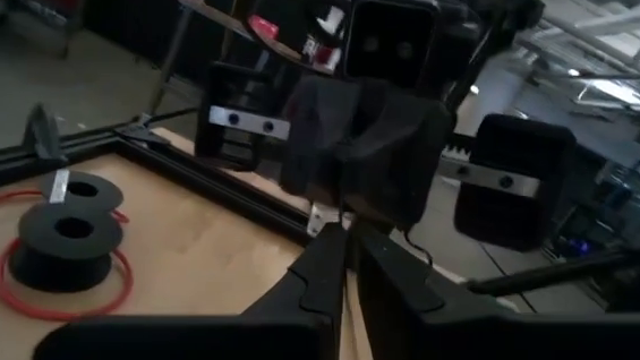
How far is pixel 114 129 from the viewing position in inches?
19.30

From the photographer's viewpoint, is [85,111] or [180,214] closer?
[180,214]

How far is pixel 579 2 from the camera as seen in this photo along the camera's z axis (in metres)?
3.662

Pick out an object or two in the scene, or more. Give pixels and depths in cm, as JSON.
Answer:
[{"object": "black spool", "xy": [66, 239], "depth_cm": 25.9}]

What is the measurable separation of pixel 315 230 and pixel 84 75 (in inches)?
126.89

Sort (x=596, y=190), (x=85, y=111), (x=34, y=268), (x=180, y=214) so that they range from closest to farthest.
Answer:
(x=34, y=268) < (x=180, y=214) < (x=85, y=111) < (x=596, y=190)

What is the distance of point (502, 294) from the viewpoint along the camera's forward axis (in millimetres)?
494

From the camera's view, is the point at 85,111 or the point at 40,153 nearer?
the point at 40,153

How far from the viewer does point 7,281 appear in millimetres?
245

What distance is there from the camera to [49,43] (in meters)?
3.232

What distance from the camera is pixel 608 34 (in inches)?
148.18

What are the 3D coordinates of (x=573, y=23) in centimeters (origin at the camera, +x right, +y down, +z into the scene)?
(262.1, -162.0, 374.9)

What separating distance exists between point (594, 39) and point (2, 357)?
4.968 metres

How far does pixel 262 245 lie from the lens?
450mm

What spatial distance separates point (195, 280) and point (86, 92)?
2.900 m

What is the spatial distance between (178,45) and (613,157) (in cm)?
474.9

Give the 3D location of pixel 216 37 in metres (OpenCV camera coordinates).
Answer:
(-0.927, -1.280, 3.269)

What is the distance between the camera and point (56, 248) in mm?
248
